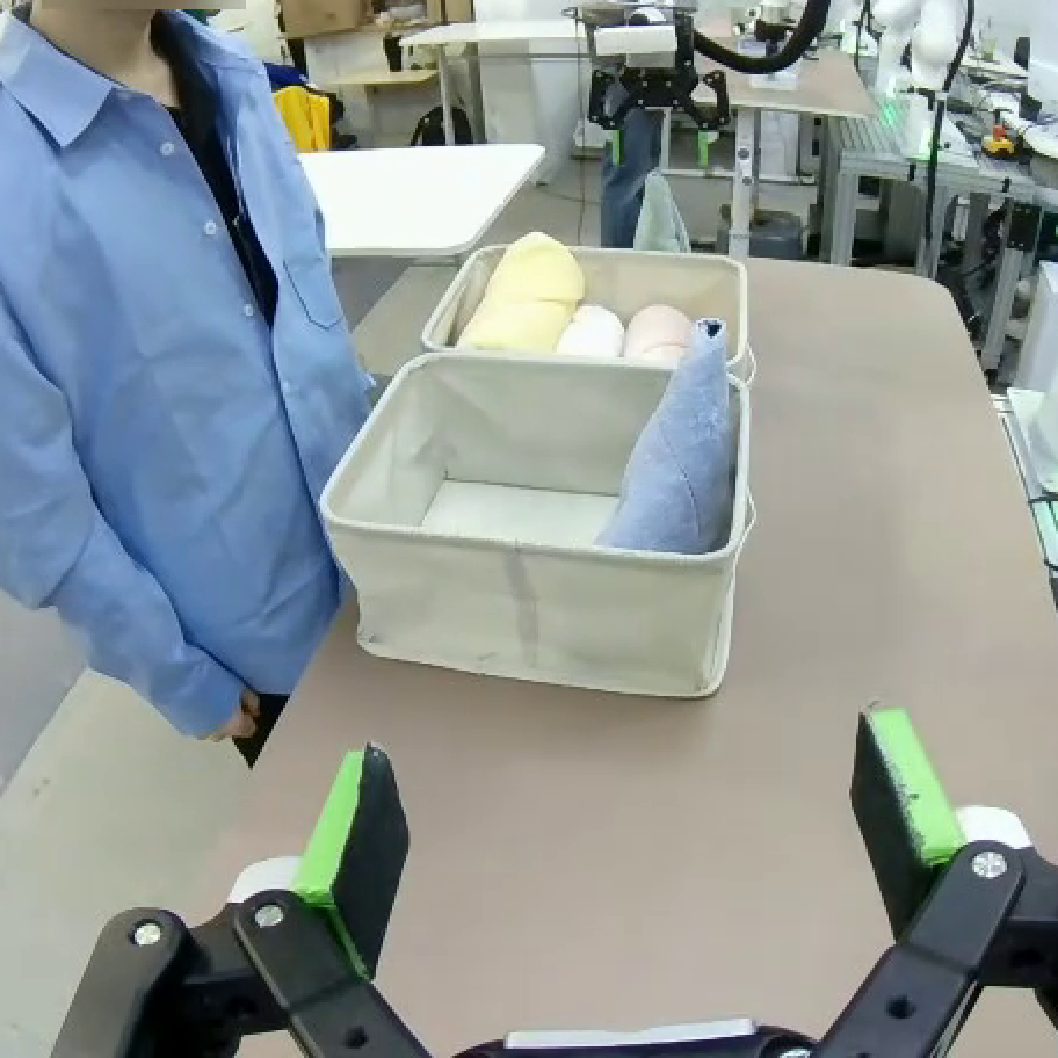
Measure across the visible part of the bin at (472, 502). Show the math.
Real size: about 25.8 cm
Edges: (515, 679), (555, 361)
Size in the image = sqrt((555 - 515)^2 + (679 - 361)^2) = 321 px
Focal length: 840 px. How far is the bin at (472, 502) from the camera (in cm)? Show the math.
Distance from the camera = focal length * real size / size in the image = 840 * 25.8 / 321 = 67.5 cm
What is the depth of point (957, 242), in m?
2.87
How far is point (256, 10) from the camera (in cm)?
367.6
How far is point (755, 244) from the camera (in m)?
2.73
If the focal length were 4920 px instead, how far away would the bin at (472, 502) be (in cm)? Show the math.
Distance from the camera = focal length * real size / size in the image = 4920 * 25.8 / 321 = 395.4 cm
